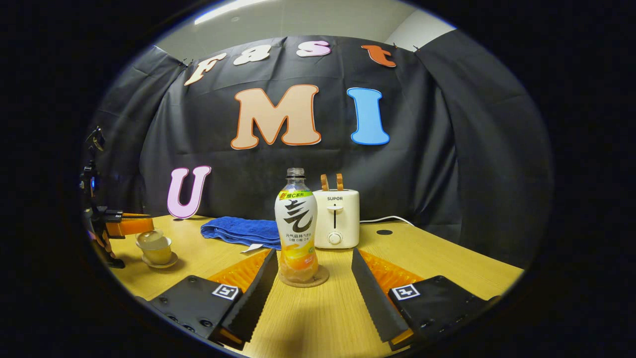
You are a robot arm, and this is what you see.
depth reading for pixel column 355, row 114 (inches) ... 25.5
farther from viewpoint the round coaster seen at column 321, row 276 vs the white toaster seen at column 336, row 219 ... white toaster
the folded blue towel seen at column 239, row 231 camera distance (inches) ... 16.9
pixel column 239, row 259 distance from viewpoint (inches) ... 11.6
pixel column 193, row 157 depth value (inches) ... 25.9
camera-to-pixel column 373, row 208 distance (inches) ... 24.9
